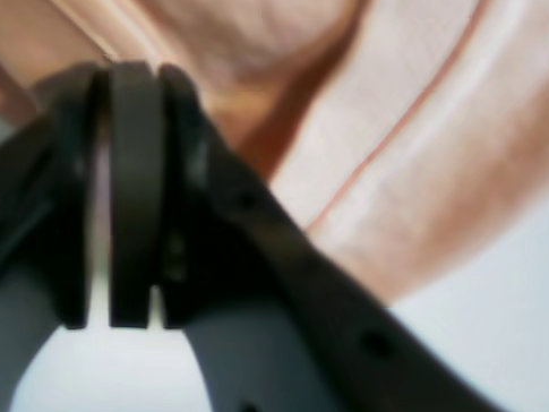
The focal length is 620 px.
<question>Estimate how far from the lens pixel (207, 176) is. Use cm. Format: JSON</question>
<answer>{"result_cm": 8.9}</answer>
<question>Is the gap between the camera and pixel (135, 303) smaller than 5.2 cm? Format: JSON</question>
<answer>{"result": false}</answer>
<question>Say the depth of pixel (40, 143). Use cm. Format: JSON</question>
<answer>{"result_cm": 9.0}</answer>
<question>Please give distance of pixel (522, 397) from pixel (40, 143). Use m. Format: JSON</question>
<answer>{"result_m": 0.170}</answer>
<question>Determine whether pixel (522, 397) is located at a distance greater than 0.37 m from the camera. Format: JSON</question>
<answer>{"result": false}</answer>
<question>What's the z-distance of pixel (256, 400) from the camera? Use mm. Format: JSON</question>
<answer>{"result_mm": 81}</answer>
